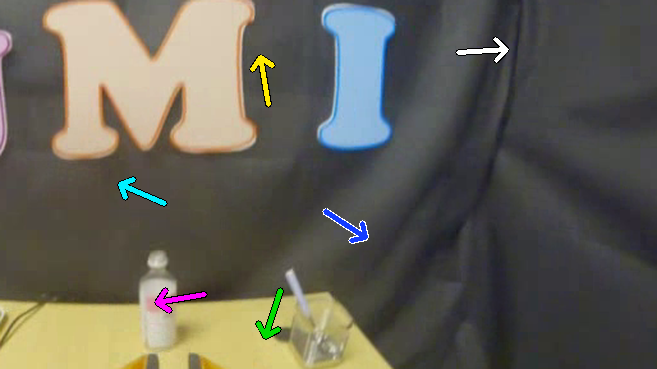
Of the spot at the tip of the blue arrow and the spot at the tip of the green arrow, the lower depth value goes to the spot at the tip of the green arrow.
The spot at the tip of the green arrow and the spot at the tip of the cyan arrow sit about 0.41 metres from each other.
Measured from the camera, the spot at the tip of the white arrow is 0.79 metres away.
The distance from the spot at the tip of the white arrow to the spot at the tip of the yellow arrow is 0.54 metres.
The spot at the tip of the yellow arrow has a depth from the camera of 0.64 metres.
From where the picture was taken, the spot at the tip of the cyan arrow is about 0.64 metres away.
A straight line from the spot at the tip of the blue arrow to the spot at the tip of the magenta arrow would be 0.44 metres long.
